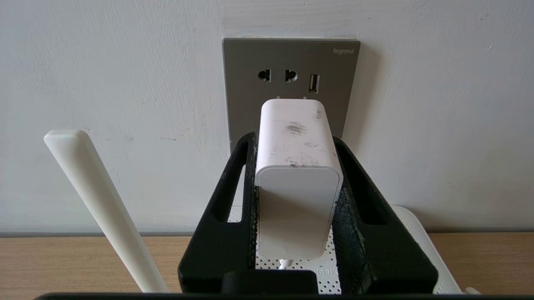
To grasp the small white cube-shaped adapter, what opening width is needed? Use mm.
30 millimeters
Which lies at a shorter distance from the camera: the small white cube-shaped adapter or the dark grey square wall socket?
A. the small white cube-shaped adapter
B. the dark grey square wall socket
A. the small white cube-shaped adapter
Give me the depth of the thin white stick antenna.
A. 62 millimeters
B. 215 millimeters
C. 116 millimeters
C. 116 millimeters
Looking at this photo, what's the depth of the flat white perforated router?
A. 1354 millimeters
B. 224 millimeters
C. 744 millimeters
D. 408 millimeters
B. 224 millimeters
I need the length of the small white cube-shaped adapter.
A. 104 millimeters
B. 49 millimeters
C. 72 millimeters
C. 72 millimeters
